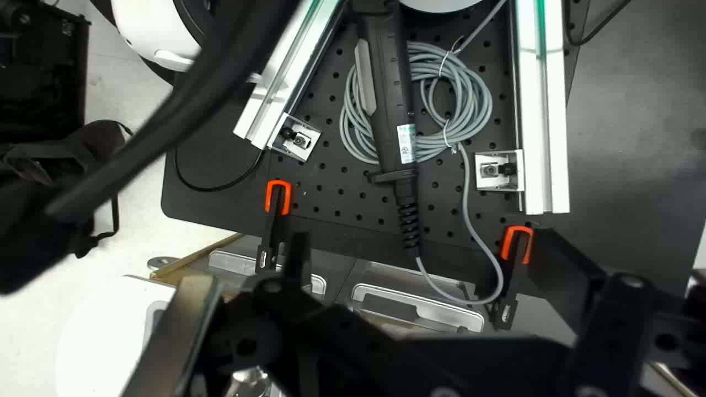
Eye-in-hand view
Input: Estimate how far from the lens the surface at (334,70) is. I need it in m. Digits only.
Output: 0.446
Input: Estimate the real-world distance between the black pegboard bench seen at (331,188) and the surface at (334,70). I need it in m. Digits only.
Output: 0.130
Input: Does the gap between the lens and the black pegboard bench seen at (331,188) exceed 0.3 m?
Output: yes
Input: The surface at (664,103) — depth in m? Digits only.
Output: 0.405
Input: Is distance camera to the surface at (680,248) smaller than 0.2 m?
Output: no
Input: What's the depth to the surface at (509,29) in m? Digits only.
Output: 0.400
